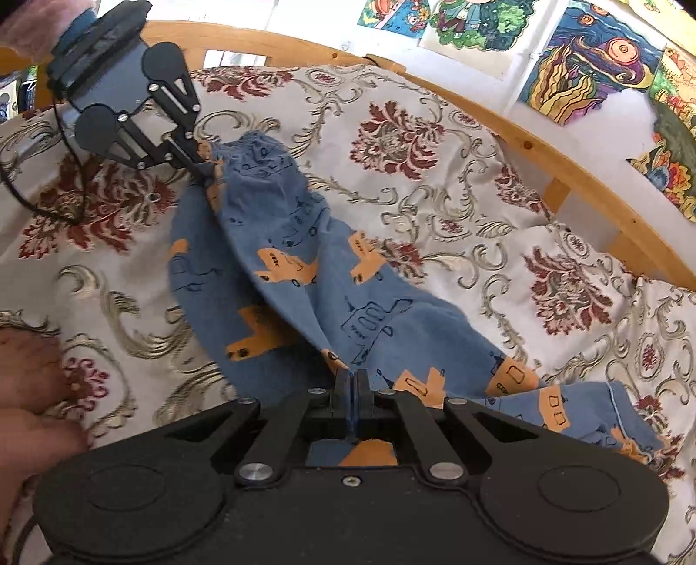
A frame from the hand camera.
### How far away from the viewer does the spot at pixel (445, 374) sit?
Approximately 242 millimeters

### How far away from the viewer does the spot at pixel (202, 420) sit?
Approximately 73 millimeters

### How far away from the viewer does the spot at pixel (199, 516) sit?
Approximately 41 millimeters

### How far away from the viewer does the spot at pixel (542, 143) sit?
Approximately 556 millimeters

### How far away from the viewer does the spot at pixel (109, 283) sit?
Approximately 190 millimeters

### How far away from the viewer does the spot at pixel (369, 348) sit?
Approximately 242 millimeters

